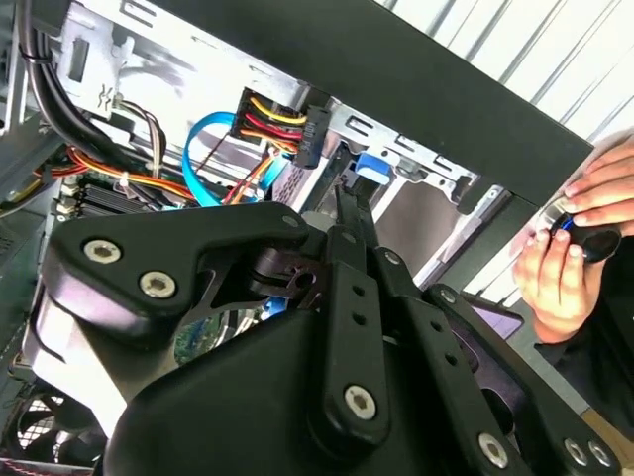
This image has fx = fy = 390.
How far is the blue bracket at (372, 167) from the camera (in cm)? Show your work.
True size ~ 1.8 cm
Opposite edges: (356, 160), (390, 176)
Size in the image = sqrt((390 - 356)**2 + (176 - 160)**2) = 38 px
Distance = focal length * true size / size in the image = 390 * 1.8 / 38 = 18.5 cm
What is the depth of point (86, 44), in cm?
23.3
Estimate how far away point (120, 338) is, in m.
0.069
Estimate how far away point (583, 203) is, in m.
0.384
